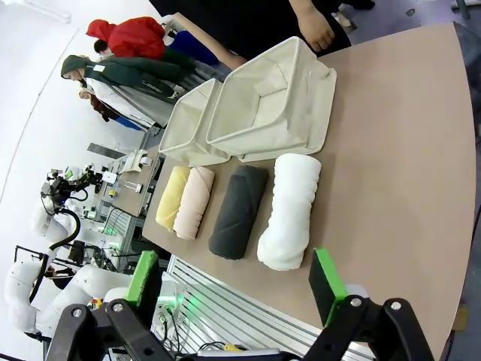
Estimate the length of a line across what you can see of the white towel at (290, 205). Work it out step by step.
True span ≈ 20.8 cm
Edges: (277, 270), (302, 155)
Span in pixels = sqrt((302 - 277)^2 + (270 - 155)^2) = 118 px
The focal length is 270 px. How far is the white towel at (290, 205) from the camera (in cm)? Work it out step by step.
Distance = focal length * true span / span in pixels = 270 * 20.8 / 118 = 47.6 cm
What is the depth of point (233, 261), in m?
0.63
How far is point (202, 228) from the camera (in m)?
0.79
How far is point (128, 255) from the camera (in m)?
2.01
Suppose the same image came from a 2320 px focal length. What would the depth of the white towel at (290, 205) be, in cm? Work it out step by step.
Distance = focal length * true span / span in pixels = 2320 * 20.8 / 118 = 408.9 cm
